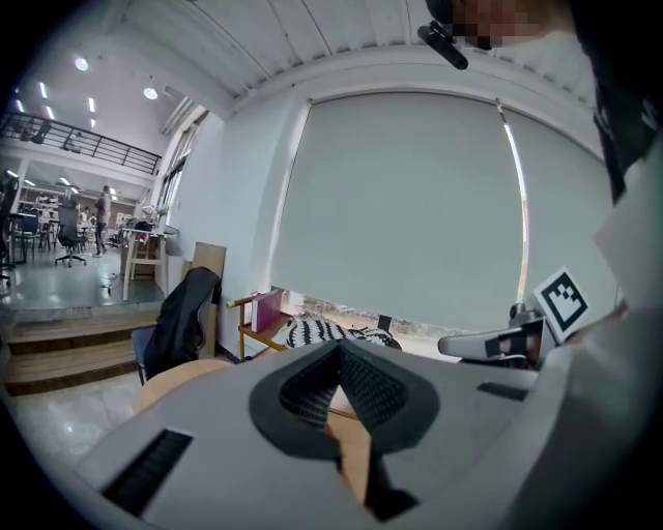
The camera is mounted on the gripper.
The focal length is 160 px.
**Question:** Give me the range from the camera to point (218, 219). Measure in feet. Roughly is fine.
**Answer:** 4ft

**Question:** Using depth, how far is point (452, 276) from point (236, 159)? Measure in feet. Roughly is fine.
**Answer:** 6ft

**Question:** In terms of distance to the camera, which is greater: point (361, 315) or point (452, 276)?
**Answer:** Point (361, 315)

